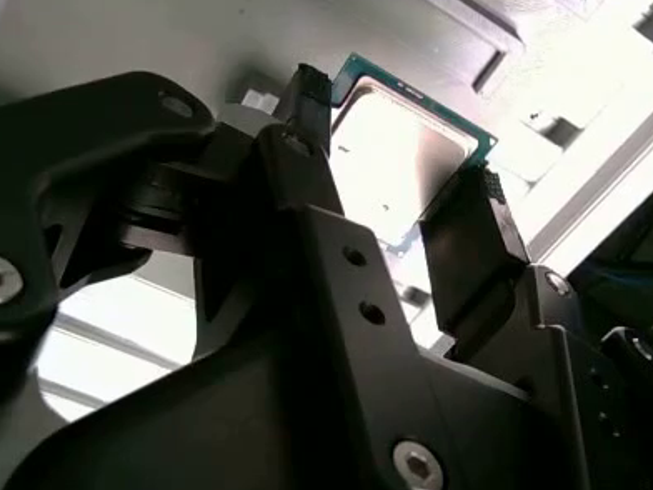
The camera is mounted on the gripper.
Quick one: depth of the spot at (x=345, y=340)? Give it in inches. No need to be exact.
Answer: Approximately 3 inches.
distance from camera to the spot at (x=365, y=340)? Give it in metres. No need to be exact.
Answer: 0.08 metres.
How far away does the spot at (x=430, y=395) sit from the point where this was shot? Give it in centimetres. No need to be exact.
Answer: It's 8 centimetres away.
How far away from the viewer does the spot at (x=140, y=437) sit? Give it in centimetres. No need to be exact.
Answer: Looks like 6 centimetres.
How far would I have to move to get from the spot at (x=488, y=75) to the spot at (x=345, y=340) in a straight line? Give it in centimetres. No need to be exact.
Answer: 12 centimetres or so.
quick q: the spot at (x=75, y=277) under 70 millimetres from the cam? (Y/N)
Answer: N
